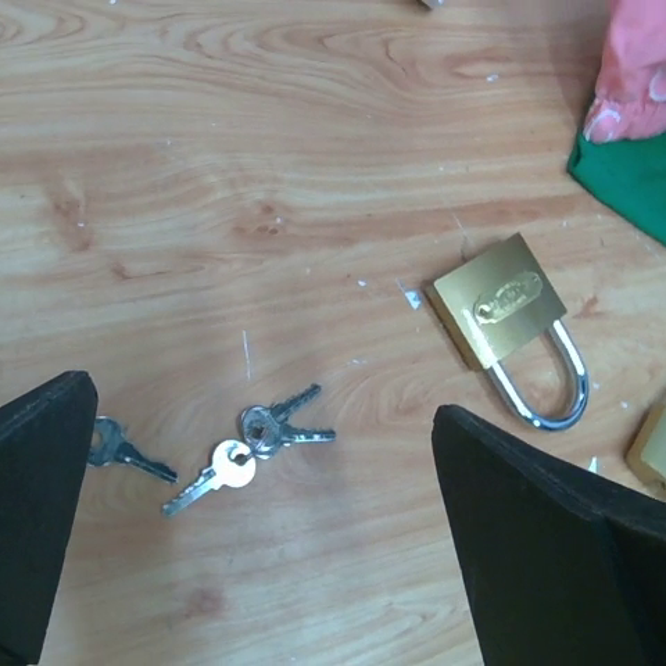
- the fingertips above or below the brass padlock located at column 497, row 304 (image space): Below
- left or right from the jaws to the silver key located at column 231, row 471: Left
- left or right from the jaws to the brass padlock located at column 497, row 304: Right
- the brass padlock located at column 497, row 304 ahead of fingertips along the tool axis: 12 centimetres
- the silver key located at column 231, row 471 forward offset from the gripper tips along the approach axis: 4 centimetres
